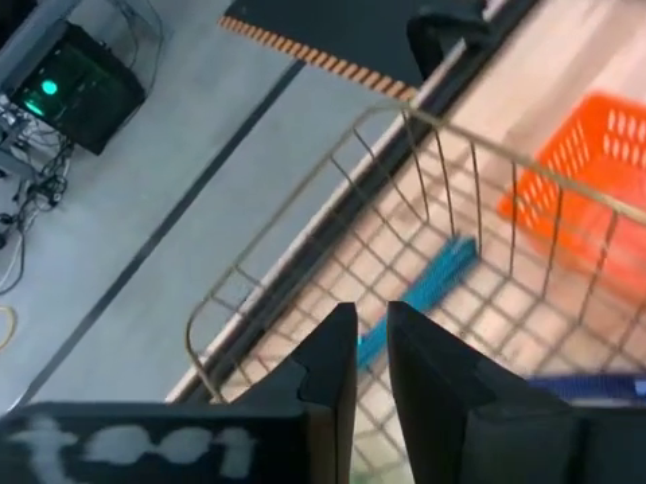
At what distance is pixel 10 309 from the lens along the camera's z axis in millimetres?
2183

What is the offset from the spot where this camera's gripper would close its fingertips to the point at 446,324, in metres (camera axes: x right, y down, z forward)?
(0.083, 0.045, 0.229)

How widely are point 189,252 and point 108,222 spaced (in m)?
0.627

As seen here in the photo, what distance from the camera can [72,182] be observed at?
7.867 ft

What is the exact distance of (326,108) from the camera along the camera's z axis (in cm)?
165.5

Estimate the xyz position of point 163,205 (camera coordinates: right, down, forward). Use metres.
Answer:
(-0.694, -0.161, 1.920)

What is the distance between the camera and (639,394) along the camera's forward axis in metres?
0.252

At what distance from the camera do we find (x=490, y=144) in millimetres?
245

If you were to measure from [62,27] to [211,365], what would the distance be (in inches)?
91.15

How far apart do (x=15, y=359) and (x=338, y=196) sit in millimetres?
2189

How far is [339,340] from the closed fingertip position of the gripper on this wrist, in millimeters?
30

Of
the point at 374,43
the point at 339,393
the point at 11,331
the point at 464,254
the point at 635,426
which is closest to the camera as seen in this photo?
the point at 635,426

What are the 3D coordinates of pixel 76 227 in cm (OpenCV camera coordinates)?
(-123.3, -7.0, 220.3)

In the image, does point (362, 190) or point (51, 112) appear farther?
point (51, 112)

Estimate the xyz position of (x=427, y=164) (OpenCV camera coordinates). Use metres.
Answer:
(0.098, -0.072, 0.405)

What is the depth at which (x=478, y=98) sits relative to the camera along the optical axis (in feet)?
1.332

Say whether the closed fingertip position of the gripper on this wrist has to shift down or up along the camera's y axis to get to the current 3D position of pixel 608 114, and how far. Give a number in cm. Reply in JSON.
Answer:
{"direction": "up", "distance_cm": 11.0}

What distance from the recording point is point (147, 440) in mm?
35

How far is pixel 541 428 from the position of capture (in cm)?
4.0

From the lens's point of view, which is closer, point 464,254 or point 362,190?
point 464,254

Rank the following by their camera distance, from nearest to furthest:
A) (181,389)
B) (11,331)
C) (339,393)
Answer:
(339,393) < (181,389) < (11,331)

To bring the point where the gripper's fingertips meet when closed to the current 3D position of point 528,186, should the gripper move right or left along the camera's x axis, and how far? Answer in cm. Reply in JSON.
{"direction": "right", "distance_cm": 13.0}

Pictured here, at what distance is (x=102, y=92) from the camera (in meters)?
2.274

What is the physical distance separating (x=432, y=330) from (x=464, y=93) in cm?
38.5

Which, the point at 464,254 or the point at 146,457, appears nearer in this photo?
the point at 146,457

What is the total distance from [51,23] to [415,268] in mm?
2385

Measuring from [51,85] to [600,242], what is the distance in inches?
98.64
